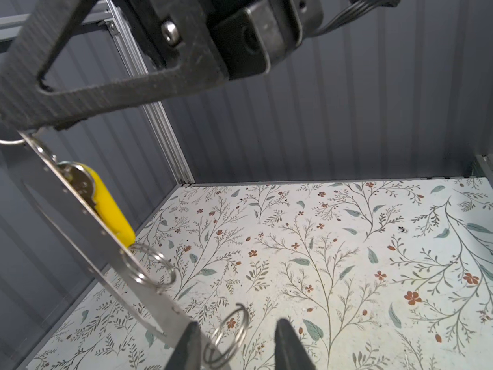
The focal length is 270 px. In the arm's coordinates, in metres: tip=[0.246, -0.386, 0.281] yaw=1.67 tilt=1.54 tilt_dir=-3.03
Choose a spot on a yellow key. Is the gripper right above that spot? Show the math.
Yellow key: at (85, 181)
Going straight down, the gripper lands: below the image
Gap right in the image: about -0.044 m
Gap up in the image: about 0.038 m
Image right, in the arm's axes = (cos(yaw), sin(yaw)) = (cos(1.67), sin(1.67)) = (-0.099, 0.995)
Image up, in the arm's axes = (-sin(yaw), cos(yaw)) = (-0.995, -0.099)
Move = gap right * image right + gap up * image up = -0.044 * (-0.099, 0.995) + 0.038 * (-0.995, -0.099) = (-0.033, -0.048) m
New position = tip + move = (0.246, -0.386) + (-0.033, -0.048) = (0.213, -0.434) m
Length of the move = sqrt((-0.033)^2 + (-0.048)^2) = 0.058 m
Lined up (within 0.02 m)? 0.058 >= 0.02, so no
